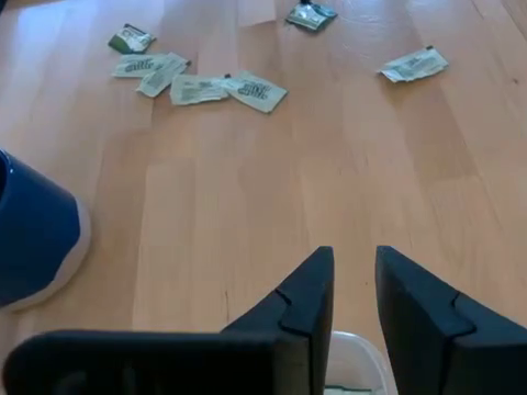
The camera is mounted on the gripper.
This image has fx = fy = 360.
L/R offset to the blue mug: 208 millimeters left
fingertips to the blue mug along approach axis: 125 millimeters
